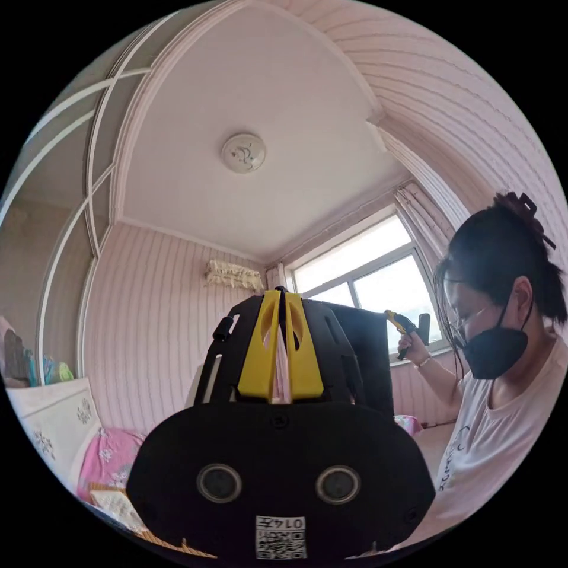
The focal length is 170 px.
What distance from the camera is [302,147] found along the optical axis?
1658mm

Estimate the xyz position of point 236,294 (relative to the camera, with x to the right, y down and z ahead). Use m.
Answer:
(-0.885, 0.189, 3.019)

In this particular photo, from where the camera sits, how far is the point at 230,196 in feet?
7.056

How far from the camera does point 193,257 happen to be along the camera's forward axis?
8.731 ft

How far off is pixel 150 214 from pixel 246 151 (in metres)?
1.761

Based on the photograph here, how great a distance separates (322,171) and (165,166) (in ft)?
6.834

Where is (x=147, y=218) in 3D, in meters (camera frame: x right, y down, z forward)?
(-2.168, -1.056, 2.009)

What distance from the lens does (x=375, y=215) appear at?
2559mm

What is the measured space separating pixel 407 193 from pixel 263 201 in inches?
90.12

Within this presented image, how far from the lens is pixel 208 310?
8.219 ft

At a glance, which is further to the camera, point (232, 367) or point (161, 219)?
point (161, 219)

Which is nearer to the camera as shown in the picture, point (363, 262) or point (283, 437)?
point (283, 437)

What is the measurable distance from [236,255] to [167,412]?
3.035 m

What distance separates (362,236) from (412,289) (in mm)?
1377

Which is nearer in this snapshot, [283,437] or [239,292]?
[283,437]

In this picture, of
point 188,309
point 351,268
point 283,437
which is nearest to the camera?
point 283,437

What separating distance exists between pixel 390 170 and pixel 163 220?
12.167 feet

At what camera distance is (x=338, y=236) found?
3.014 metres

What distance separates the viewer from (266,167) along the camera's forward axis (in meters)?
1.853

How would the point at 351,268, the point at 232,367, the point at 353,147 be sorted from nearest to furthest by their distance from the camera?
the point at 232,367 → the point at 353,147 → the point at 351,268

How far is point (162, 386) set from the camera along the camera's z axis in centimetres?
155.3

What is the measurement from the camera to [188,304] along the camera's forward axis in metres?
2.302

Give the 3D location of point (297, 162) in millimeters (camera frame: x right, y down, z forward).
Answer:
(177, -1584, 1852)
